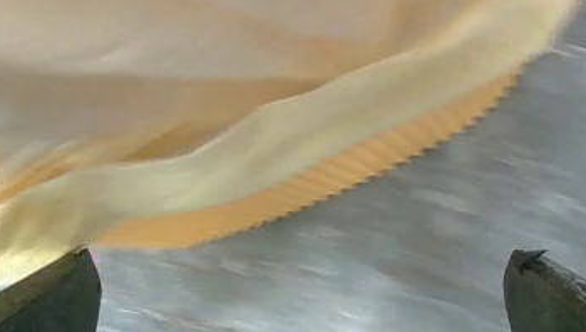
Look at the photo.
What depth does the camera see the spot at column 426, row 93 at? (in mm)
237mm.
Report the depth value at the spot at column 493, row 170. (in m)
0.237m.
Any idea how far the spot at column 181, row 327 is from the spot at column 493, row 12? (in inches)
6.2in.
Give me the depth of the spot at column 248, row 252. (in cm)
26.3cm.
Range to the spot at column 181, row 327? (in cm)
26.7cm.
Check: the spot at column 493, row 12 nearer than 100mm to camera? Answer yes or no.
No.
